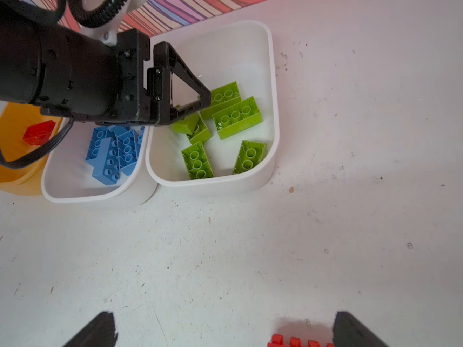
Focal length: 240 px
Query: A person stands in front of the camera, facing it. Which of their hands, right or left, is nearer to the yellow-orange plastic tub at (18,181)?
Result: right
Query: Want the yellow-orange plastic tub at (18,181) closer to the image centre? Push it from which side, right or left?
Result: left
